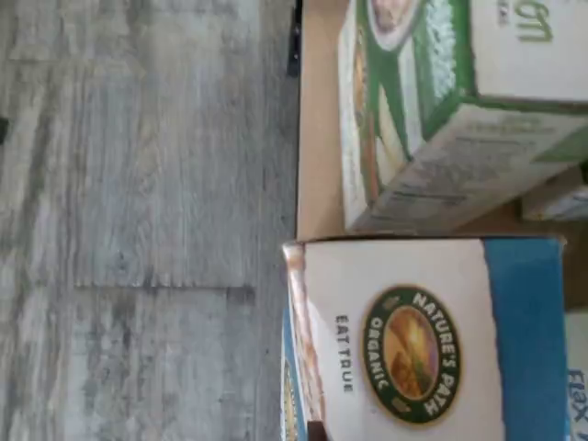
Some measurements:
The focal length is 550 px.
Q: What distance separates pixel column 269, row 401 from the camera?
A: ~400 mm
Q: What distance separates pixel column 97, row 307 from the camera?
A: ~407 mm
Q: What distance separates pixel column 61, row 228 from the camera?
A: ~418 mm
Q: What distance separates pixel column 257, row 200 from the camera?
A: ~429 mm
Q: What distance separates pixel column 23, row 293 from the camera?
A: ~408 mm
